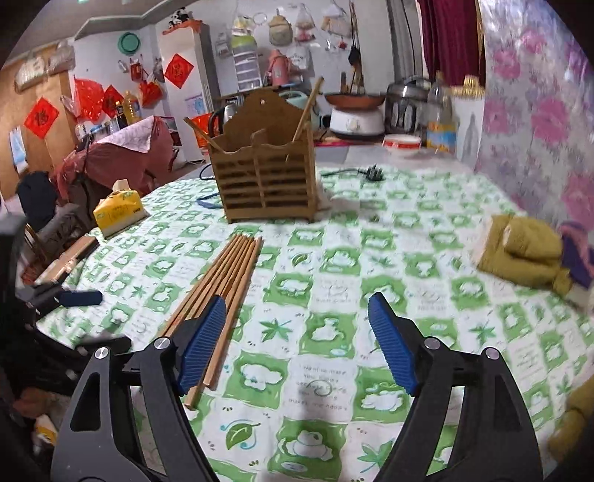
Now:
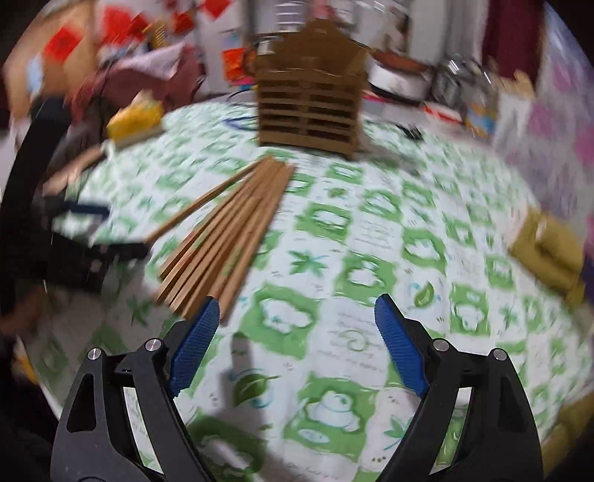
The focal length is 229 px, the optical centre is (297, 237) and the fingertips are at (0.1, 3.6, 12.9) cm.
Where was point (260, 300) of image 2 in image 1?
[240, 366]
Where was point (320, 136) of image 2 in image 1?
[281, 205]
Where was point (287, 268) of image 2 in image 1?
[258, 337]
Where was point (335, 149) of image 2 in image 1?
[297, 214]
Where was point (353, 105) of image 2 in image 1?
[304, 171]
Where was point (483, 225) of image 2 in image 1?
[448, 249]
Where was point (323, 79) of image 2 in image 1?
[271, 153]
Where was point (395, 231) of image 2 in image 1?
[354, 284]
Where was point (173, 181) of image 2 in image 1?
[158, 268]
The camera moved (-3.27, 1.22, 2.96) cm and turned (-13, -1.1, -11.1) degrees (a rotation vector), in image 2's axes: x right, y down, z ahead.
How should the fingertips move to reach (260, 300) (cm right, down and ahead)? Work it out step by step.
In image 1: (240, 366)
Lens distortion: too large to triangulate
Depth by eye ≈ 14.3 cm
Right of the camera ≈ -2.4 cm
Down from the camera ≈ 4.1 cm
From the fingertips = (right, down, depth) − fingertips = (-2.4, 4.1, 14.3) − (0.1, 3.6, 12.9) = (-2.5, 0.5, 1.4) cm
Is that point where the fingertips would close? maybe
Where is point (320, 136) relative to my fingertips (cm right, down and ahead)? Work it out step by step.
In image 1: (281, 205)
Lens distortion: too large to triangulate
Depth by eye ≈ 28.5 cm
Right of the camera ≈ 3.1 cm
Down from the camera ≈ -13.6 cm
From the fingertips = (right, down, depth) − fingertips = (3.1, -13.6, 28.5) − (0.1, 3.6, 12.9) = (3.0, -17.2, 15.6) cm
Is that point where the fingertips would close? no
